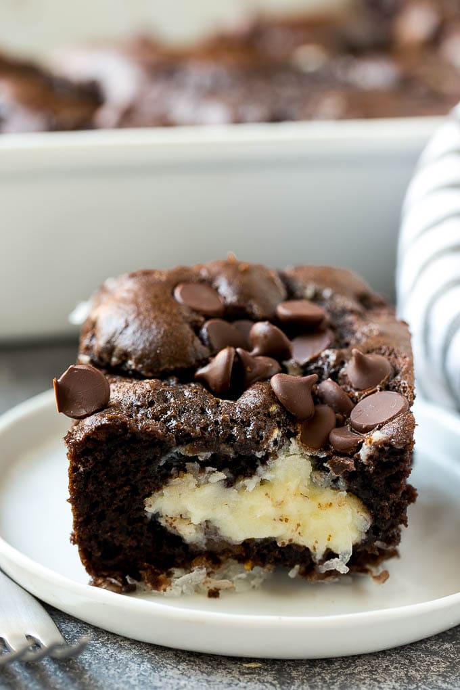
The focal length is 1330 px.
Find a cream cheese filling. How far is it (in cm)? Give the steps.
Position in the image: (264, 508)
Edge pixels: (149, 497), (370, 518)
Span in the image = sqrt((370 - 149)**2 + (518 - 497)**2) = 222 px
Physical span ~ 3.9 cm
Distance = focal length * physical span / span in the image = 1330 * 3.9 / 222 = 23.4 cm
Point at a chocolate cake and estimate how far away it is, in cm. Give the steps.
Position in the image: (237, 427)
Edge pixels: (71, 463), (413, 389)
Span in the image = sqrt((413 - 71)**2 + (463 - 389)**2) = 350 px
Physical span ~ 6.3 cm
Distance = focal length * physical span / span in the image = 1330 * 6.3 / 350 = 23.9 cm
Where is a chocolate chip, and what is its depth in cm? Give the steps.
Position in the image: (377, 410)
Edge pixels: (351, 422), (404, 398)
Span in the image = sqrt((404 - 351)**2 + (422 - 398)**2) = 58 px
Physical span ~ 1.0 cm
Distance = focal length * physical span / span in the image = 1330 * 1.0 / 58 = 22.9 cm
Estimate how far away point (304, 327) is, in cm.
25.7
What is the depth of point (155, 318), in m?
0.254
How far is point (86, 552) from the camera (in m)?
0.237
